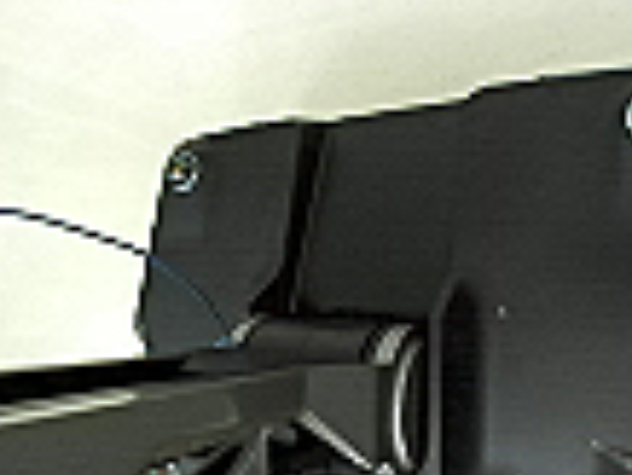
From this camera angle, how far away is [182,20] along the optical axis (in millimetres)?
1136

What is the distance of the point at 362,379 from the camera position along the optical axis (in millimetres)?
372

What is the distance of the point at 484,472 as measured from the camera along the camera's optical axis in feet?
1.379

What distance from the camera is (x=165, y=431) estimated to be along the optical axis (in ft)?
0.817

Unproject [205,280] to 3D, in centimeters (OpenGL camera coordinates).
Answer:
(-13.1, -5.2, -64.0)

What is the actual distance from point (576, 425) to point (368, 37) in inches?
27.72

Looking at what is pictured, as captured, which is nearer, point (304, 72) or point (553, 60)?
point (553, 60)

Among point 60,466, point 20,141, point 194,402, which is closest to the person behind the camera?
point 60,466

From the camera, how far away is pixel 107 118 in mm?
1236

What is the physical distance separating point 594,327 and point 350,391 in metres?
0.205

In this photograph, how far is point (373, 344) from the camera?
1.353 ft

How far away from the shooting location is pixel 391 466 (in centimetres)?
39.5

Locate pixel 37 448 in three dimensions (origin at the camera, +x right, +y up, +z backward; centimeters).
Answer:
(-10.5, -8.1, -20.6)

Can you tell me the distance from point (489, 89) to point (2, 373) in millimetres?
440

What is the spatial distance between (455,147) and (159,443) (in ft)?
1.349

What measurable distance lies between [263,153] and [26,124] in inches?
41.88

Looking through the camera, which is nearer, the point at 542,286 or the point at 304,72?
the point at 542,286

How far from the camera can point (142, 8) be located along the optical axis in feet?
3.996

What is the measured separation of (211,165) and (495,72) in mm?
443

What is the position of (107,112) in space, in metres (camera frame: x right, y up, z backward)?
(-0.480, 0.289, -1.239)

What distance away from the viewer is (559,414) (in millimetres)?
405

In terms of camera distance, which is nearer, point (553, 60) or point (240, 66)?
point (553, 60)

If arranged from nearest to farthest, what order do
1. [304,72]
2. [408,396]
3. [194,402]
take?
[194,402] < [408,396] < [304,72]
